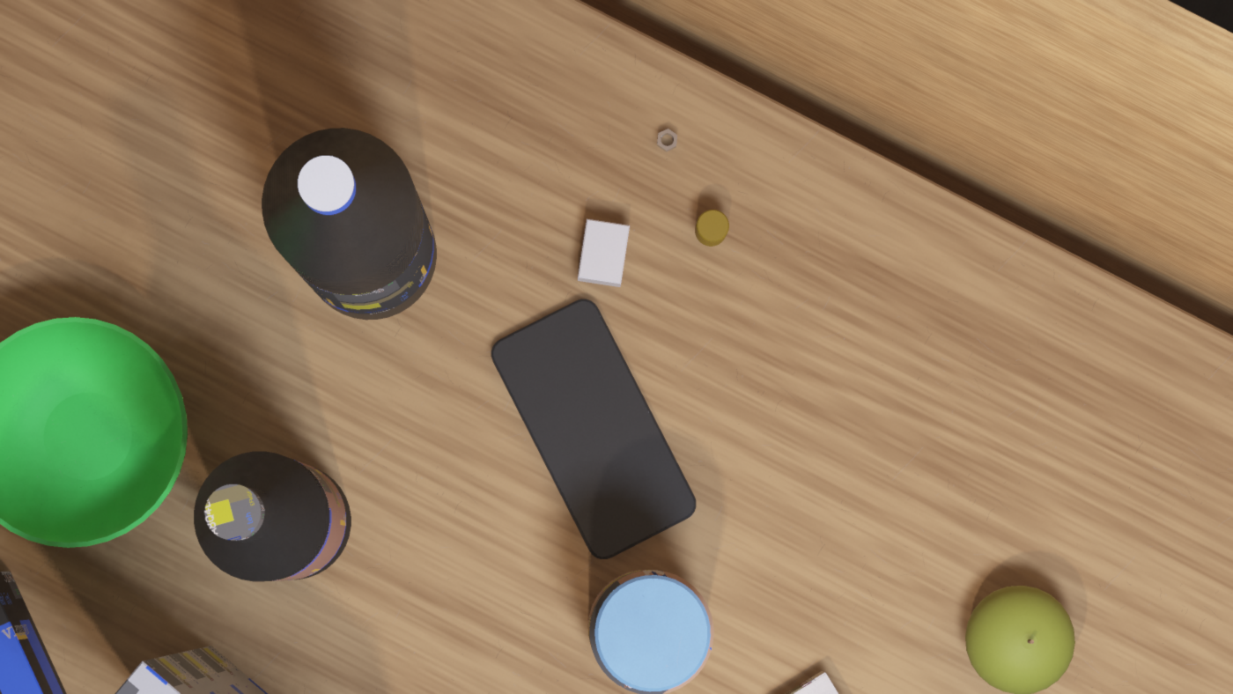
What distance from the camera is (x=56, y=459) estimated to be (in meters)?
1.653

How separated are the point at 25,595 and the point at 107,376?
0.500 ft

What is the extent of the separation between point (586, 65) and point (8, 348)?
0.420m

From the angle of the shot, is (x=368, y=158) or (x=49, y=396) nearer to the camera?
(x=368, y=158)

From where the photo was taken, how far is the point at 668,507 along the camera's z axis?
5.425 ft

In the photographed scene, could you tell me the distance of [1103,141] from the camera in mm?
1460

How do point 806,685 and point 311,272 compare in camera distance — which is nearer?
point 311,272

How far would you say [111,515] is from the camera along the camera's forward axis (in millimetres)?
1634

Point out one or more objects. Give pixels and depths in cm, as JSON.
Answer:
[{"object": "nut", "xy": [670, 134], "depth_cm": 167.7}]

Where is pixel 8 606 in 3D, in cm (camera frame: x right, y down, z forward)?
(-38.4, 16.4, 159.5)

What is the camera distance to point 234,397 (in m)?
1.662

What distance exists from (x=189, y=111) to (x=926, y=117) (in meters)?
0.486

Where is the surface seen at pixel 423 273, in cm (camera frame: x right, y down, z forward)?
(-12.3, -4.7, 160.5)

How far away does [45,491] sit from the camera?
64.76 inches

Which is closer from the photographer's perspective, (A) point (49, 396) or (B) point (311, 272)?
(B) point (311, 272)

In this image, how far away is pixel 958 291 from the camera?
1.678 meters

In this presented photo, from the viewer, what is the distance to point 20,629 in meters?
1.599

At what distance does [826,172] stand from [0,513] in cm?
58.1
